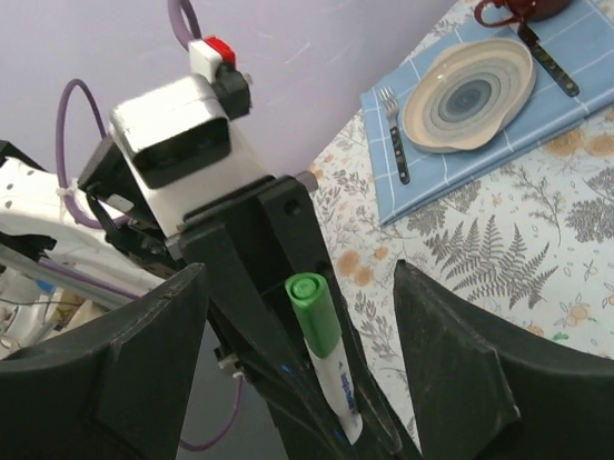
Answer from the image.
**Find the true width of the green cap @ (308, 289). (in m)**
0.01

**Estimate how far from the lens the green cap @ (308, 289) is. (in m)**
0.13

